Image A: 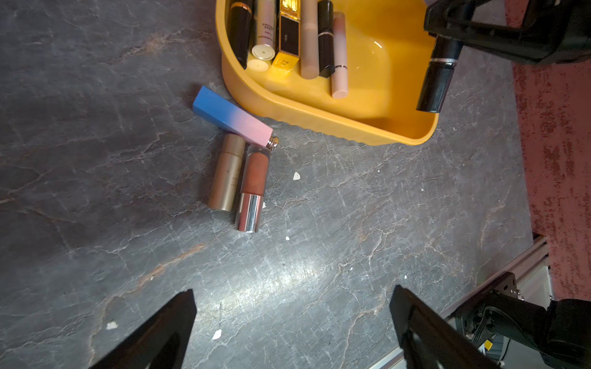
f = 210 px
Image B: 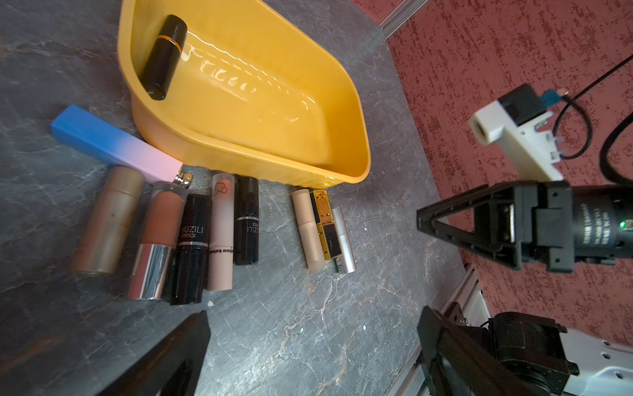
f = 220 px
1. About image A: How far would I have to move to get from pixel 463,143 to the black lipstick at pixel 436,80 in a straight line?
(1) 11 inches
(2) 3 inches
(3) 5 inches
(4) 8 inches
1
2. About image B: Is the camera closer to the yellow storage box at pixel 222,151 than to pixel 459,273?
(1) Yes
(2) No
1
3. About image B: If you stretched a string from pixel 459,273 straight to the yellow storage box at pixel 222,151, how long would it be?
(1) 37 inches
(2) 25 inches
2
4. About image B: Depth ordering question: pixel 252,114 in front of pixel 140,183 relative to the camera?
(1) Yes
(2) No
2
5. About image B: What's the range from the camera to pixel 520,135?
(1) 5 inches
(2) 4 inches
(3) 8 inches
3
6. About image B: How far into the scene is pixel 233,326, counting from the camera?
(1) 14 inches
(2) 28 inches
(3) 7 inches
3
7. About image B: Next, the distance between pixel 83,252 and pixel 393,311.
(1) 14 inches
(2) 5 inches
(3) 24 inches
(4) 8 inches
1
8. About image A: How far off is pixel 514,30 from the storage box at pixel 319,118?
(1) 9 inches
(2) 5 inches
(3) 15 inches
2
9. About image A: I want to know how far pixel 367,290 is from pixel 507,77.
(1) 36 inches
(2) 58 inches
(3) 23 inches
3
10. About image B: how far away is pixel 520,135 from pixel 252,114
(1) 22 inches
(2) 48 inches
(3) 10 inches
3
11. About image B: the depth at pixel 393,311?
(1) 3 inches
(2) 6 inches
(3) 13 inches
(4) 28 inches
3
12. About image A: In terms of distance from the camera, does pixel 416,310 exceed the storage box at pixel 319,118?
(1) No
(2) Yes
1
